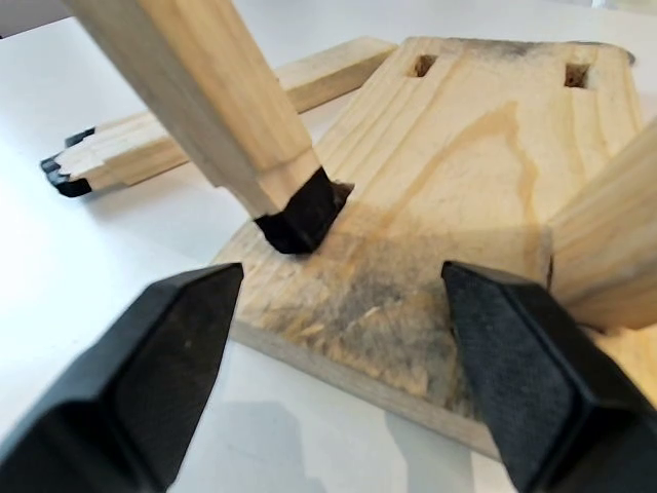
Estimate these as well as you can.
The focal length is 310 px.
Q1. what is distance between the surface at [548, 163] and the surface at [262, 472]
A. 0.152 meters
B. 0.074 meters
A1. A.

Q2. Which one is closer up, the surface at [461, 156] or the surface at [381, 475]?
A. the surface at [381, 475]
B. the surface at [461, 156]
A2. A.

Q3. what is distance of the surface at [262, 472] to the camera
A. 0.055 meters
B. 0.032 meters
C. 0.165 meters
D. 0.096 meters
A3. D.

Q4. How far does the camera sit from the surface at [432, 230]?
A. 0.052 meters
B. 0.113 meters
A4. B.

